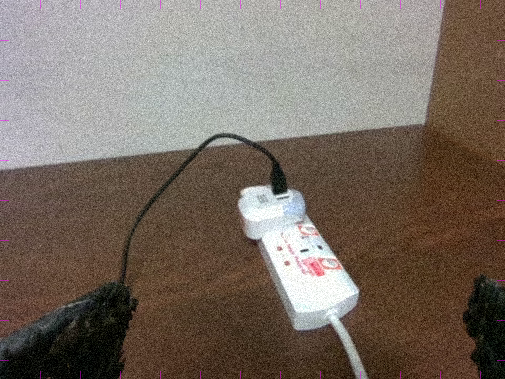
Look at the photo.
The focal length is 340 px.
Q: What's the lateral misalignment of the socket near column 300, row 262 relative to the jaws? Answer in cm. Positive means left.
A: -0.7
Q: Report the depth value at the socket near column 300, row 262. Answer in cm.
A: 31.7
